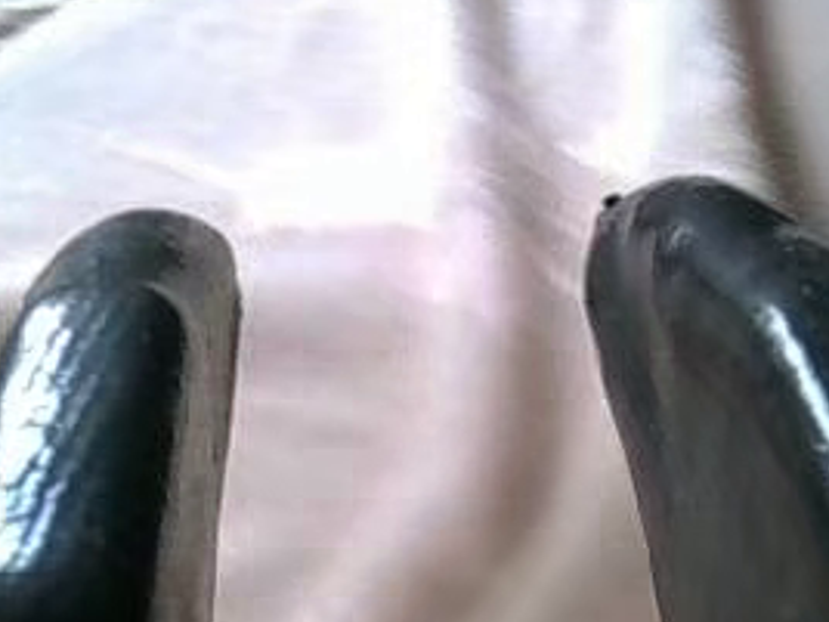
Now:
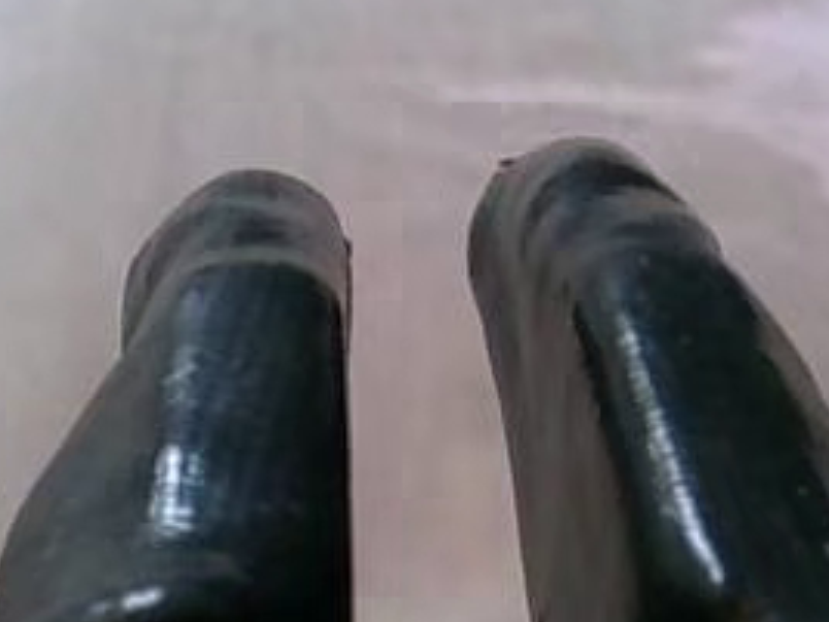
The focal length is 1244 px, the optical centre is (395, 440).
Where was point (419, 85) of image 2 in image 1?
hidden
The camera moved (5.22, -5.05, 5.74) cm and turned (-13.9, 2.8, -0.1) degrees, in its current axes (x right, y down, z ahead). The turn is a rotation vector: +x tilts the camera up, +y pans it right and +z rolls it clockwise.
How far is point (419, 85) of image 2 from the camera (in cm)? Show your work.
In image 1: hidden, so can't triangulate
Depth by eye ≈ 21.4 cm
